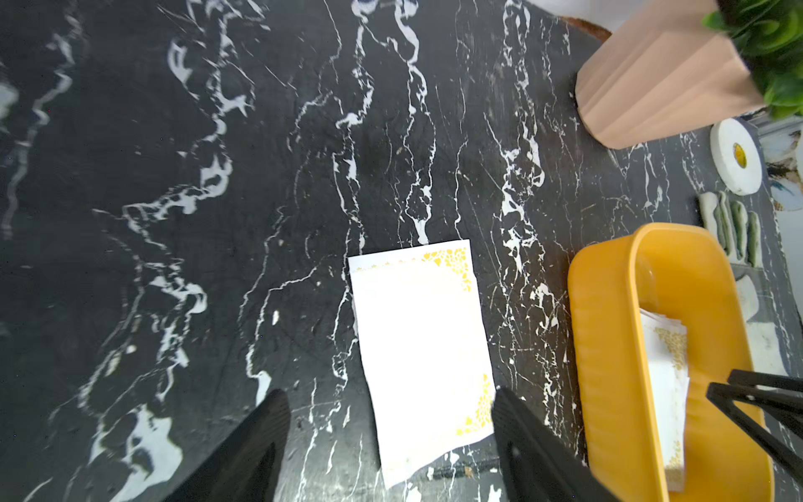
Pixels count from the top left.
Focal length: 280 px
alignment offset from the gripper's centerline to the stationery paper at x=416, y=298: Right: 18 mm, down: 41 mm.
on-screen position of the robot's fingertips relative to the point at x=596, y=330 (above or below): Below.
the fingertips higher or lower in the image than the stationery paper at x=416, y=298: Lower.
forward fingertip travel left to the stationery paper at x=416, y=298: 110 mm.
